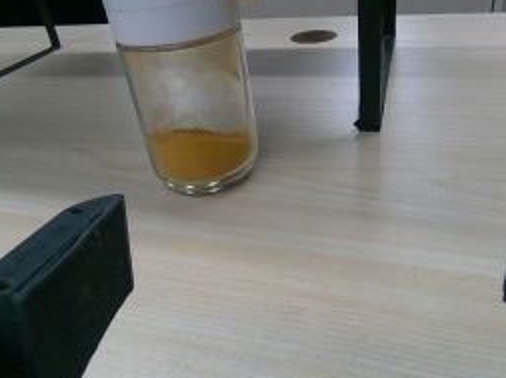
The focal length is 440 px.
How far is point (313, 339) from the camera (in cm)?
17.1
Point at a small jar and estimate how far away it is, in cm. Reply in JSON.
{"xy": [189, 83], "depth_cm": 21.8}
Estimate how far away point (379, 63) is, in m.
0.249
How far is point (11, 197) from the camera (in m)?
0.275
